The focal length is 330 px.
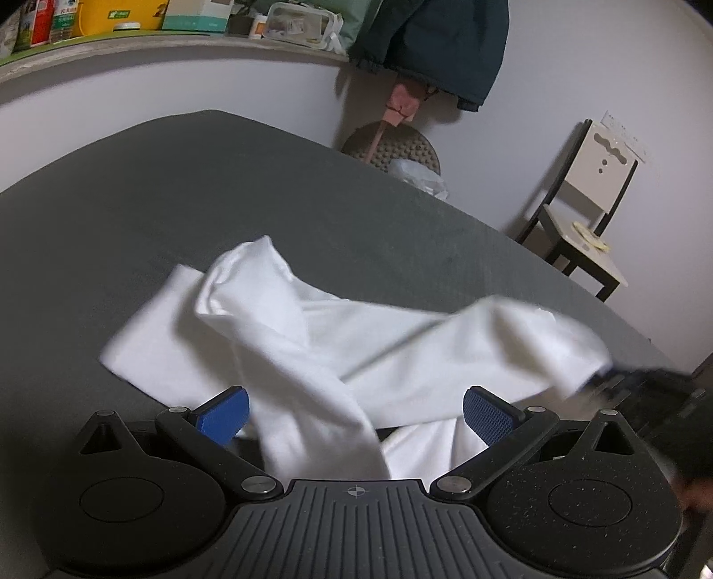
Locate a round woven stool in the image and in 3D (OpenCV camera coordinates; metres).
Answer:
(392, 148), at (0.190, -0.733, 1.360)

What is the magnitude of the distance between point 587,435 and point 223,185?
1.161 feet

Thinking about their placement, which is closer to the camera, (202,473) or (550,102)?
(202,473)

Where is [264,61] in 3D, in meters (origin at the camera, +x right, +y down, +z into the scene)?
(-0.194, -0.568, 0.576)

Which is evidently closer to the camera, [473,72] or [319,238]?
[319,238]

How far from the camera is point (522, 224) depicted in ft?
4.829

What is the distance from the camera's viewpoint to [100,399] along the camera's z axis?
13.3 cm

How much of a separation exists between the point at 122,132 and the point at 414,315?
1.492 feet

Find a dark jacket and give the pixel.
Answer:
[437, 45]

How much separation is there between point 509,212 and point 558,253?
485 mm

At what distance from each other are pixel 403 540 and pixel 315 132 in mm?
1318

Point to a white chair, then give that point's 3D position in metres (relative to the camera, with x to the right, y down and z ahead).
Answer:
(599, 172), at (1.150, -0.647, 1.118)

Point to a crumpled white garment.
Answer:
(276, 338)

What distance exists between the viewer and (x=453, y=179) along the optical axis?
4.788 feet

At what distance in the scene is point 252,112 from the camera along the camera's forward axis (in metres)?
0.679

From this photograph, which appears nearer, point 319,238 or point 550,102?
point 319,238

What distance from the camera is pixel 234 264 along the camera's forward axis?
0.209 m

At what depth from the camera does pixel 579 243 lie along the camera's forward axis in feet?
3.458

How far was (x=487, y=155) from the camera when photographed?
1.335 metres

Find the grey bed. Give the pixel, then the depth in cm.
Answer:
(178, 191), 27.8 cm

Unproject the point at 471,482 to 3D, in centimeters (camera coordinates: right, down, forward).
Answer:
(2.6, 3.6, 6.1)

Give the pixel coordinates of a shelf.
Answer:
(169, 42)

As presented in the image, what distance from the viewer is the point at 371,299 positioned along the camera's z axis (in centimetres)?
26.6
